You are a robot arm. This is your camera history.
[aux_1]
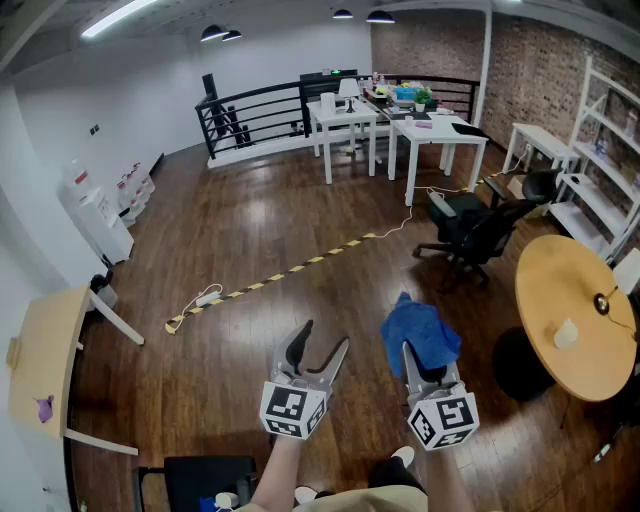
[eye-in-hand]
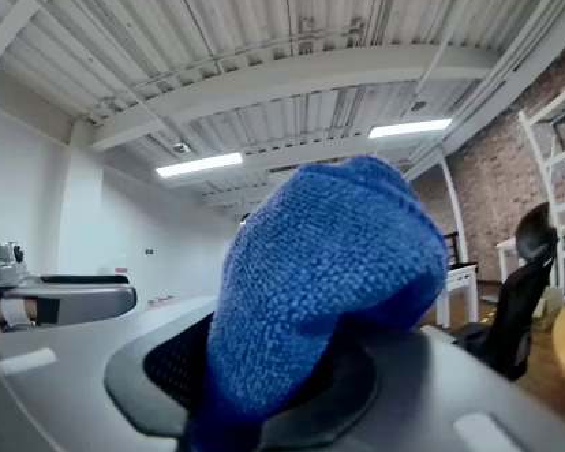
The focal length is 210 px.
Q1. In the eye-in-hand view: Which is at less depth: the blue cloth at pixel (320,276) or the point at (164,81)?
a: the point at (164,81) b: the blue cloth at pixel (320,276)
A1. b

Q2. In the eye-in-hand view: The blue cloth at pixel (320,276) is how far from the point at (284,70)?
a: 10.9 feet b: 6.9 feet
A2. b

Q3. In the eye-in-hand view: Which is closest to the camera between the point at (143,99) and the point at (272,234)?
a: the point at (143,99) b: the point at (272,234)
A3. b

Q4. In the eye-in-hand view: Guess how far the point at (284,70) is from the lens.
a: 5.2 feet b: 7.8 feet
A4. a

